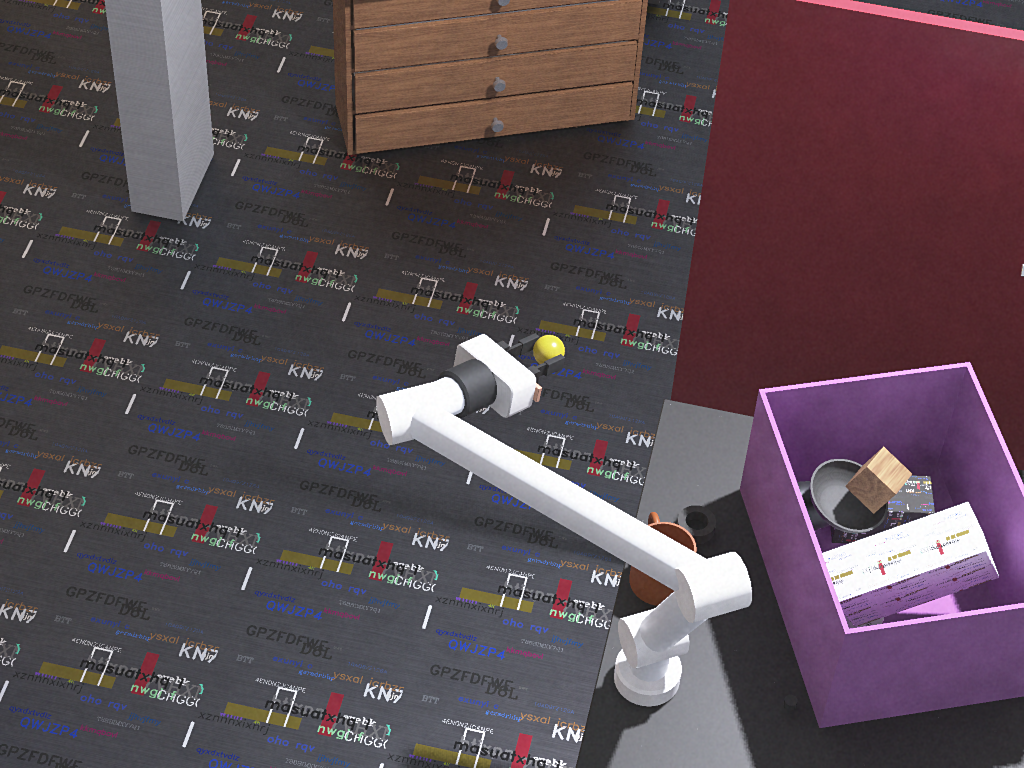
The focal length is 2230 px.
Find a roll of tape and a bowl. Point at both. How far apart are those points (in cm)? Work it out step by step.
Roll of tape: at (700, 516), depth: about 312.1 cm
Bowl: at (841, 499), depth: about 298.3 cm
Gap in the image plane: about 18.0 cm
Depth gap = 312.1 - 298.3 = 13.8 cm
Total distance = sqrt(gap in the image plane^2 + depth gap^2) = sqrt(18.0^2 + 13.8^2) = 22.7 cm
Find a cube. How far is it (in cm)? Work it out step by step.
Pixel: (878, 480)
Edge pixels: (859, 499), (898, 461)
Span in the image = sqrt((898 - 859)^2 + (499 - 461)^2) = 54 px
Actual span: about 7.1 cm
Distance from the camera = focal length * actual span / span in the image = 2230 * 7.1 / 54 = 293.2 cm
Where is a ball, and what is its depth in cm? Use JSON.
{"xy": [547, 348], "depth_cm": 299.3}
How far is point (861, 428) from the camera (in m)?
3.103
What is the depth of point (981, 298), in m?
3.412
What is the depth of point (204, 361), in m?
4.412
